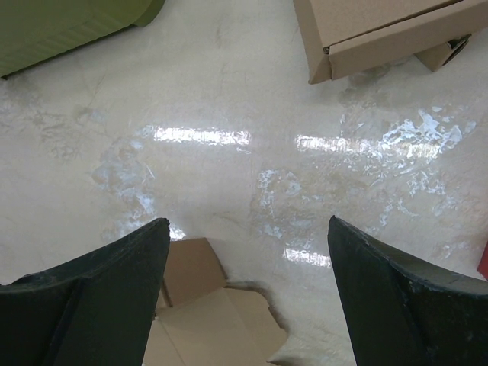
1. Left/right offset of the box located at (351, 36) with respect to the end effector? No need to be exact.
My estimate is 0.06 metres right.
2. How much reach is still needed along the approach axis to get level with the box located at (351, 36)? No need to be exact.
Around 0.11 metres forward.
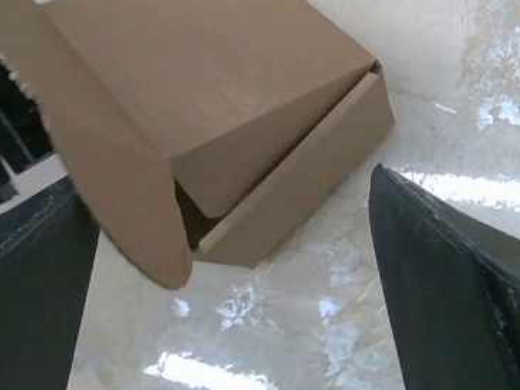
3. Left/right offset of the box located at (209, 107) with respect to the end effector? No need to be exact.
My estimate is 0.01 metres left.
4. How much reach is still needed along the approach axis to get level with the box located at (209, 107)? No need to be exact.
Around 0.04 metres forward.
